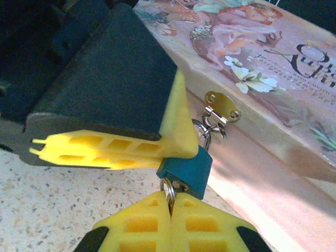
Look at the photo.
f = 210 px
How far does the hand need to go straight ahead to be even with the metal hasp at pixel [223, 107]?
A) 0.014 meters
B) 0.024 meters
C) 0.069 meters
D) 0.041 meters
D) 0.041 meters
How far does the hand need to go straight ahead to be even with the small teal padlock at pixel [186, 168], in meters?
0.007 meters
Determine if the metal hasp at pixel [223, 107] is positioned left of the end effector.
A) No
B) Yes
A) No
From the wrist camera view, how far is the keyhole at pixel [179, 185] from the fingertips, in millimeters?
9 millimeters
